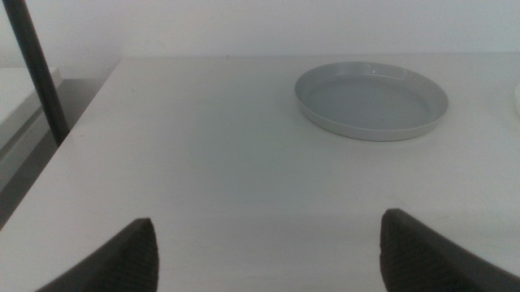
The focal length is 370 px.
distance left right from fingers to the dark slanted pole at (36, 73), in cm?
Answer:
left: 24.4 cm
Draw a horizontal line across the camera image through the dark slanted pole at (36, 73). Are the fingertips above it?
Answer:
no
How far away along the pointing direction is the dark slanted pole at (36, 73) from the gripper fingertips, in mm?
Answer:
approximately 303 mm
